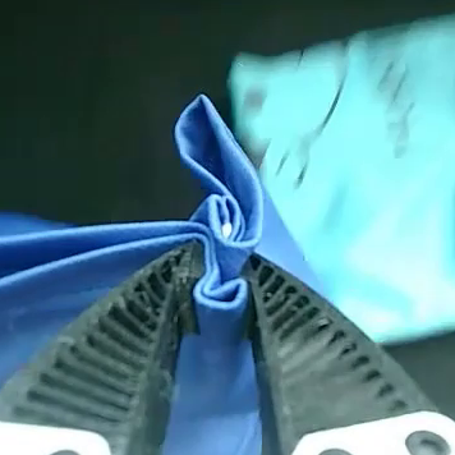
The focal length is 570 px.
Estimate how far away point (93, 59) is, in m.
0.32
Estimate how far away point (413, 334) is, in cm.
27.5
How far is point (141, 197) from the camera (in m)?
0.30
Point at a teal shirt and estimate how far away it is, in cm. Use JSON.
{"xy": [421, 180], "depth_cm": 29.6}
